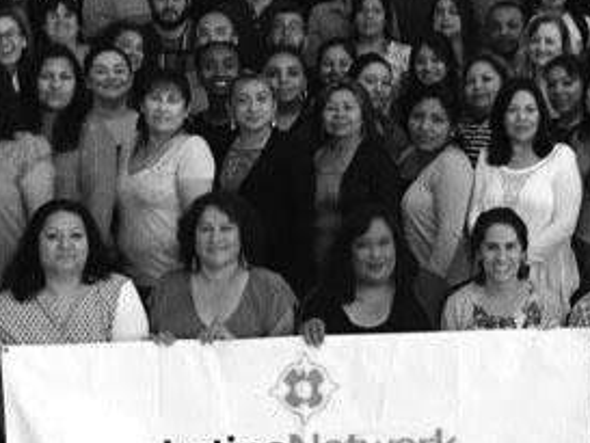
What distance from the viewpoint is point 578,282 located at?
19.2ft

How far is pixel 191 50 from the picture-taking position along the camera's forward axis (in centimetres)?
752

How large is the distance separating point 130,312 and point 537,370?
1.17 meters

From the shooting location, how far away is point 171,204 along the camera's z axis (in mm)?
5778

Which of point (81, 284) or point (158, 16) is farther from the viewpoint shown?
point (158, 16)

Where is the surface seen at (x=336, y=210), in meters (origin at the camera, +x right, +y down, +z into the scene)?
(0.13, -0.03, 5.88)

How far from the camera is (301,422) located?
521cm

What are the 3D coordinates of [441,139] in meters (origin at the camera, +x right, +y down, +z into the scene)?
(0.48, -0.27, 6.08)

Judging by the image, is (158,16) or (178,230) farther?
(158,16)

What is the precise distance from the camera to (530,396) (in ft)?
17.1

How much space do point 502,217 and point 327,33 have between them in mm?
2671

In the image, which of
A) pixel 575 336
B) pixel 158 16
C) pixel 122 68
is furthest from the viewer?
pixel 158 16

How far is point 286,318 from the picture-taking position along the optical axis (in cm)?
535

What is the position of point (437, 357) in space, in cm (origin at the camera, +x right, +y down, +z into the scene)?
(40, 38, 520)

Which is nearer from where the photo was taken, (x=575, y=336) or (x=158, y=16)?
(x=575, y=336)

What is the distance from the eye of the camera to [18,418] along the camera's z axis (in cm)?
522

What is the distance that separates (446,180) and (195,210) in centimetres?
92

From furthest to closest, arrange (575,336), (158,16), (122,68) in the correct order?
(158,16), (122,68), (575,336)

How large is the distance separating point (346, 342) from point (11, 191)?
120 cm

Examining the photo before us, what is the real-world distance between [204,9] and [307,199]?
259 centimetres

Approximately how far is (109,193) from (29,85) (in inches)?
32.5

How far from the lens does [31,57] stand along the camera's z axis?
6.96 metres

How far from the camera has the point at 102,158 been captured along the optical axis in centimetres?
603
